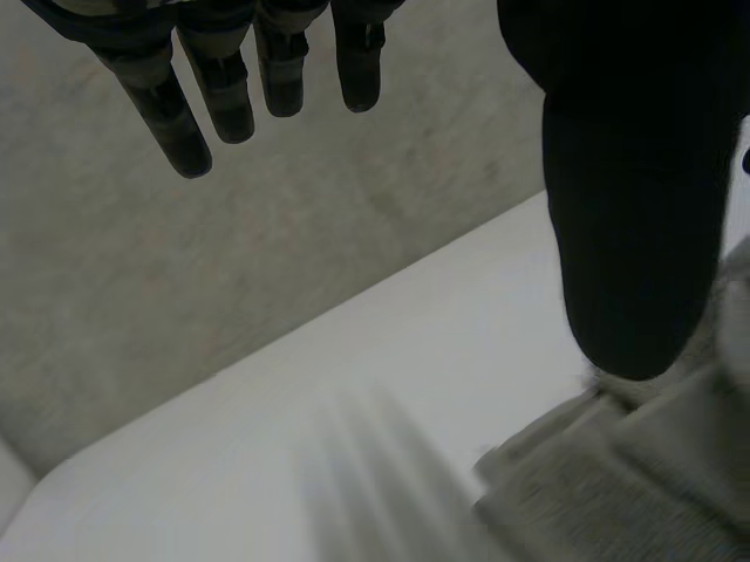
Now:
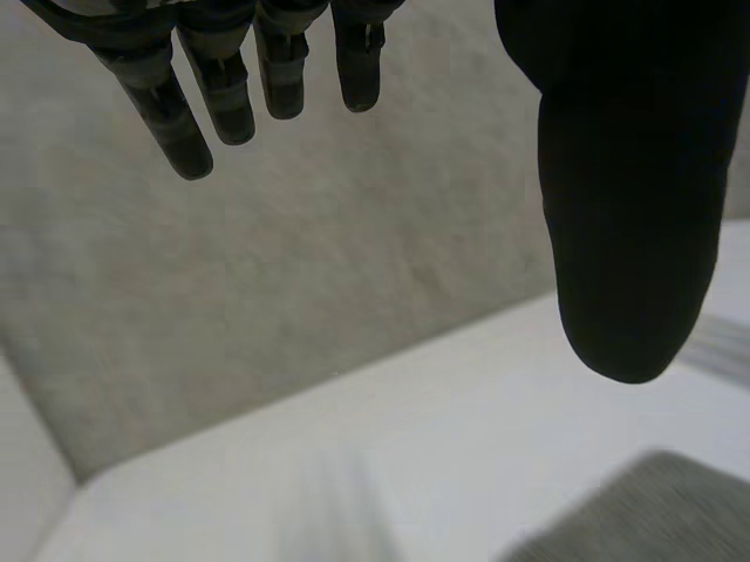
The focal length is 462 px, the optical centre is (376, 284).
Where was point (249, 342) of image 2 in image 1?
[202, 298]
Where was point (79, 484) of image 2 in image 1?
[35, 480]
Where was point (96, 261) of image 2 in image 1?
[8, 229]
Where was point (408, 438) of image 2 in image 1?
[384, 361]
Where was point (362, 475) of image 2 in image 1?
[337, 406]
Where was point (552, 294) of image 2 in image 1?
[521, 207]
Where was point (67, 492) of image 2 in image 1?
[22, 489]
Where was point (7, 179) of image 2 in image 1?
out of view
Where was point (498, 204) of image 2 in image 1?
[451, 113]
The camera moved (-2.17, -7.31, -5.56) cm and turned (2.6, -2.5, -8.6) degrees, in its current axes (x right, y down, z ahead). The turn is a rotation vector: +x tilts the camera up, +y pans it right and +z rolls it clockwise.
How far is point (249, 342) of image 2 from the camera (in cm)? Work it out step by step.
Match in image 1: (202, 298)
Lens distortion: small
Without the rotation = (202, 298) rotated by (-2.6, 2.5, 8.6) degrees = (223, 294)
Disparity in y = 294 − 342 = -48 px
Pixels from centre = 294 − 284 = 10 px
Depth = (focal length × move down − pixels from centre × move ahead) / disparity = (462 × (-7.31) − 10 × (-5.56)) / (-48) = (-3377.22 − (-55.6)) / (-48) = -3321.62 / (-48) = 69.2 cm
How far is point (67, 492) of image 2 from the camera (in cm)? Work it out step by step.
Match in image 1: (22, 489)
Lens distortion: small
Without the rotation = (22, 489) rotated by (-2.6, 2.5, 8.6) degrees = (19, 454)
Disparity in x = 19 − 67 = -48 px
Pixels from centre = 19 − 376 = -357 px
Depth = (focal length × move right − pixels from centre × move ahead) / disparity = (462 × (-2.17) − (-357) × (-5.56)) / (-48) = (-1002.54 − 1984.92) / (-48) = -2987.46 / (-48) = 62.2 cm
